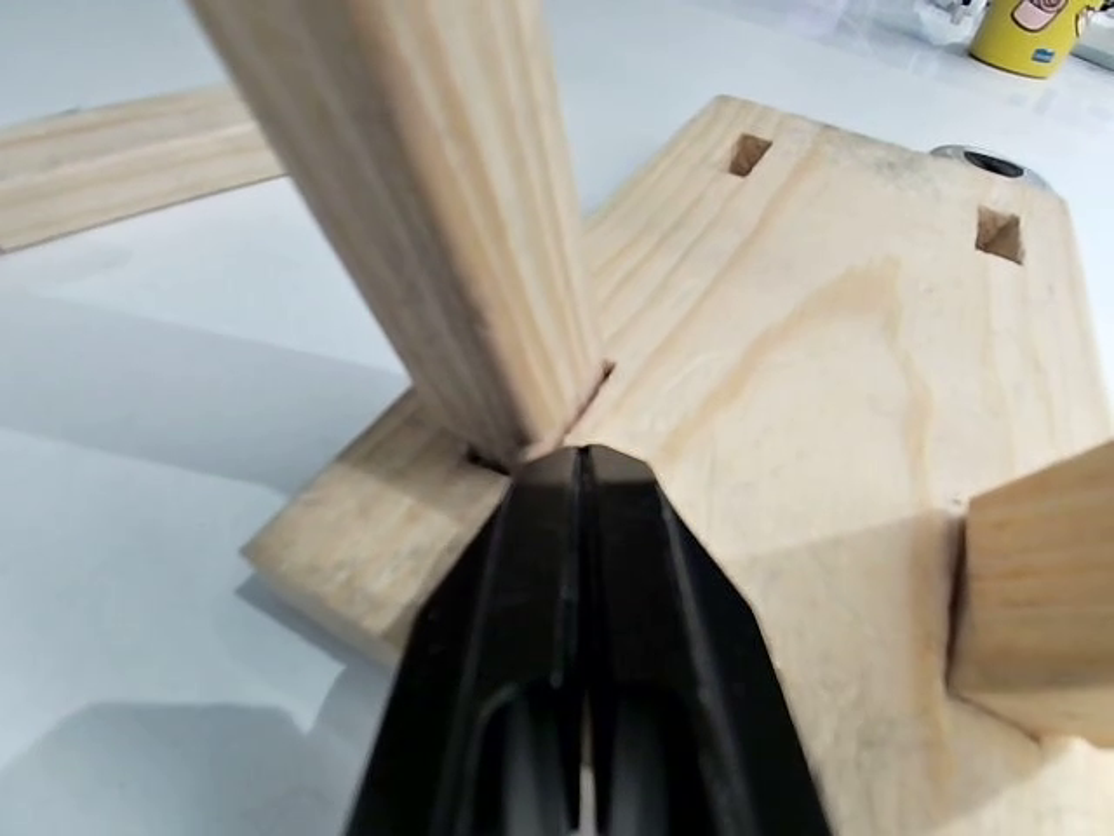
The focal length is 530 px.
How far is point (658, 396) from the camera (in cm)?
11.3
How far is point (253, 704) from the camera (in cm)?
9.3
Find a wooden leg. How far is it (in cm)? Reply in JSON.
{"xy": [411, 114], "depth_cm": 5.5}
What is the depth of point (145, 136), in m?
0.175
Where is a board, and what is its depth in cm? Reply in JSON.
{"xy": [838, 370], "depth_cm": 12.1}
